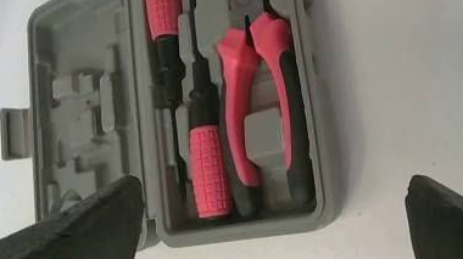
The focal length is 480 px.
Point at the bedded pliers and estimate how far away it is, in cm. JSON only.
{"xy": [257, 33], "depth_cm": 26.4}
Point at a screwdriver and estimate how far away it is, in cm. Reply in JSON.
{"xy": [208, 175], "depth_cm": 27.2}
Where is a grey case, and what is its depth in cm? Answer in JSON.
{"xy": [95, 127], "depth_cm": 34.3}
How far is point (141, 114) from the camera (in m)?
0.308
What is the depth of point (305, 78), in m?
0.243
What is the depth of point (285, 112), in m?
0.247
